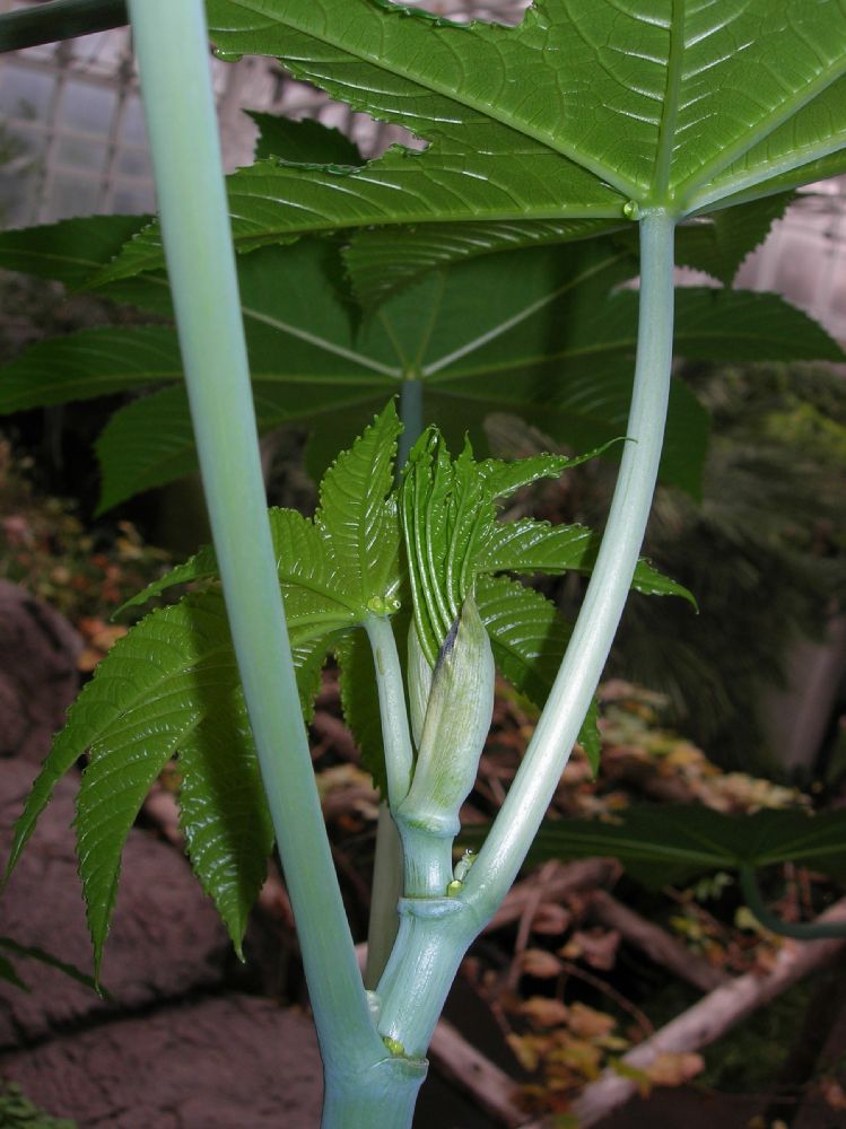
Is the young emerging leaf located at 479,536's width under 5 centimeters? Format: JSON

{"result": false}

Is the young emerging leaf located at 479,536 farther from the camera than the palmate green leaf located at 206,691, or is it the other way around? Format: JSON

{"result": "palmate green leaf"}

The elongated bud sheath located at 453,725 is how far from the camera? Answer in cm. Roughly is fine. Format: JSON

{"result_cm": 33}

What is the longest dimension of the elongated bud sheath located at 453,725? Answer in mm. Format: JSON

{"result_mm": 48}

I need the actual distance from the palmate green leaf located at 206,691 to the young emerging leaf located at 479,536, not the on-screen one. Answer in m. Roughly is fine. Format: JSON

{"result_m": 0.10}

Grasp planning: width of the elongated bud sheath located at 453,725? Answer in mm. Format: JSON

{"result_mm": 15}

